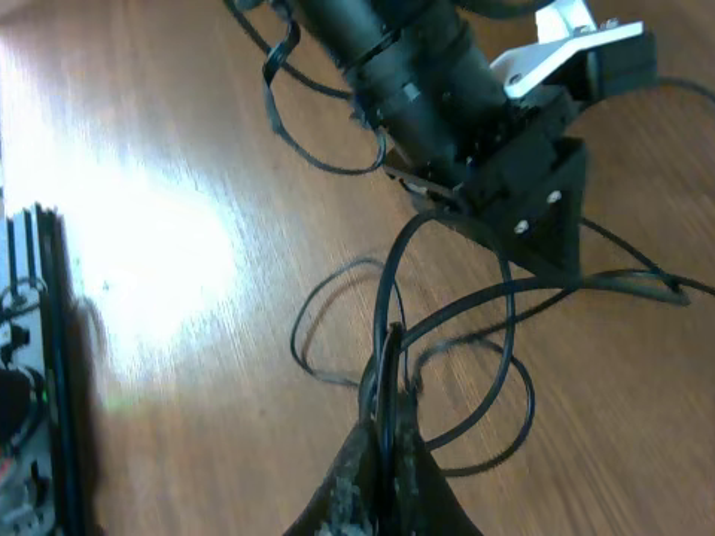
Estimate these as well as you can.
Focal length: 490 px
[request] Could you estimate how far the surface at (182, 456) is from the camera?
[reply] 371 mm.
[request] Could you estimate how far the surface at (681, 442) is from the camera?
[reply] 274 mm.
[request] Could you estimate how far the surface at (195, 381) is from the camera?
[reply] 389 mm.
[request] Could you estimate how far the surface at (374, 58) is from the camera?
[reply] 192 mm.
